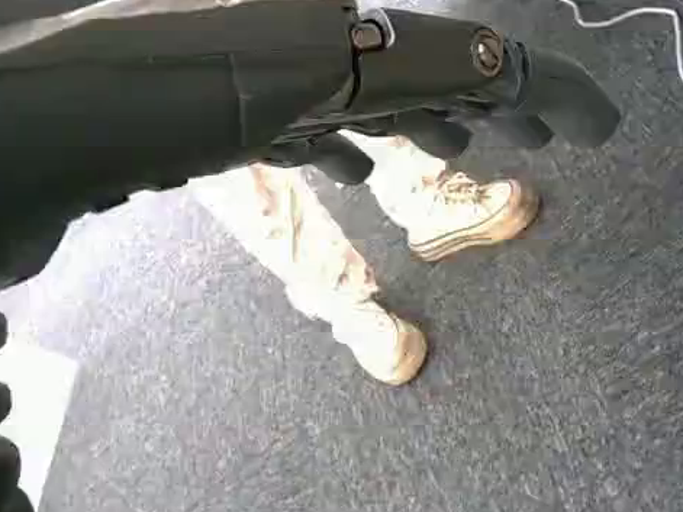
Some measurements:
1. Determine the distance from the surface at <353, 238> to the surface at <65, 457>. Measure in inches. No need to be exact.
Approximately 39 in.
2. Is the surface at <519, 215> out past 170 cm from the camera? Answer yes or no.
no
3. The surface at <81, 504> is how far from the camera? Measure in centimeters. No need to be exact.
145 cm.
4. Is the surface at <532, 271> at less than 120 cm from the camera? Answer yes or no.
yes
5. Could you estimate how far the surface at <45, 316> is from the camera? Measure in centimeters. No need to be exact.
Close to 252 cm.
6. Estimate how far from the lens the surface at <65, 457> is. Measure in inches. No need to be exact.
That's 65 in.
